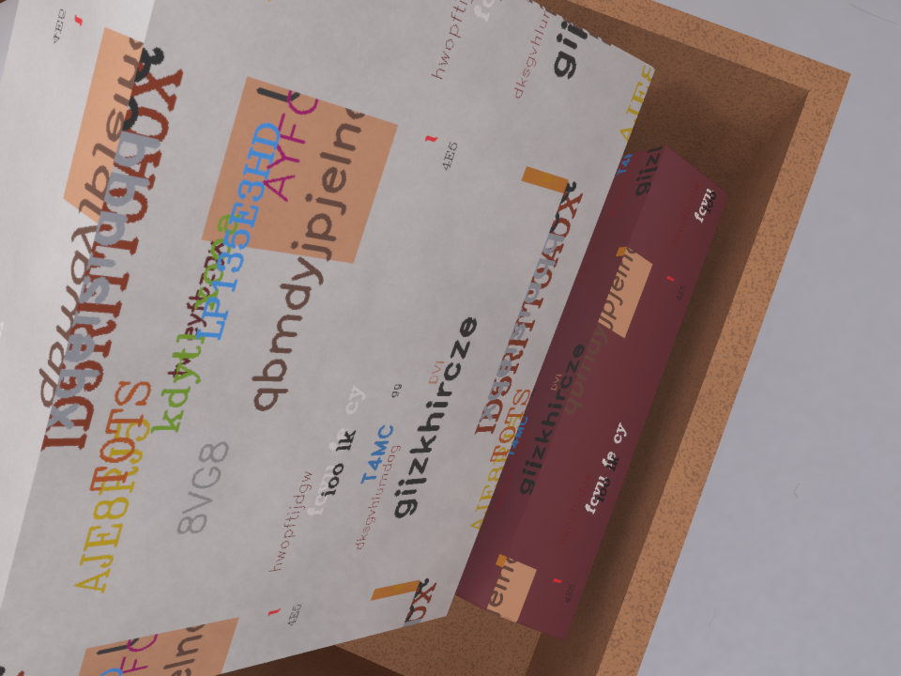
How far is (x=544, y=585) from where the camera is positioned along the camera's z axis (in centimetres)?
32.6

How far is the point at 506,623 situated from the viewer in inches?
18.25

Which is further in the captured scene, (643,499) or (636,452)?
(636,452)

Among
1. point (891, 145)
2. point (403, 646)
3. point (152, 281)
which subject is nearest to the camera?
point (152, 281)

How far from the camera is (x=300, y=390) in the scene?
0.234 meters

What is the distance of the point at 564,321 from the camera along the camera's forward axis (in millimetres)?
353

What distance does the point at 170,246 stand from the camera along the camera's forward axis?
0.629 feet

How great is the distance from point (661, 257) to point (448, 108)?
14.8 cm

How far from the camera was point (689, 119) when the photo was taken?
394 millimetres

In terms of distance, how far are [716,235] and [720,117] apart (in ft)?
0.190

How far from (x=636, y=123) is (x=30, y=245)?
290mm

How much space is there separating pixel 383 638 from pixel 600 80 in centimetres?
31.0

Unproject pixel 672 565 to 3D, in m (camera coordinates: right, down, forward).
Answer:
(0.074, 0.076, 0.307)

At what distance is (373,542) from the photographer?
0.280m

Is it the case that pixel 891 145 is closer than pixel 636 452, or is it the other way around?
pixel 636 452

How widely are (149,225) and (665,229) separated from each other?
8.65 inches

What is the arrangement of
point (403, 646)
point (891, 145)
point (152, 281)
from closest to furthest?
point (152, 281), point (403, 646), point (891, 145)

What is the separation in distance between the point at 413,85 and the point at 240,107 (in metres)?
0.047

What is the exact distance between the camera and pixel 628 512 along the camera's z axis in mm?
360

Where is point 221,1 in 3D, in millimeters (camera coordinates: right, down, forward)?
(-45, -65, 178)

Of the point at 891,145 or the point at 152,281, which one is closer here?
the point at 152,281

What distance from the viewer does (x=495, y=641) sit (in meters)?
0.462

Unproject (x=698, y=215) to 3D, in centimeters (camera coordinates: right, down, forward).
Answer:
(9.8, -4.8, 36.0)
